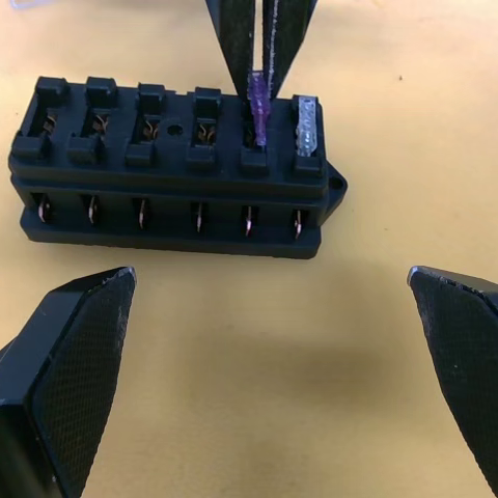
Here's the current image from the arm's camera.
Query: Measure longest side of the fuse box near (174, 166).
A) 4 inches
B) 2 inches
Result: A)
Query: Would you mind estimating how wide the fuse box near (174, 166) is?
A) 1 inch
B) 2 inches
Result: B)
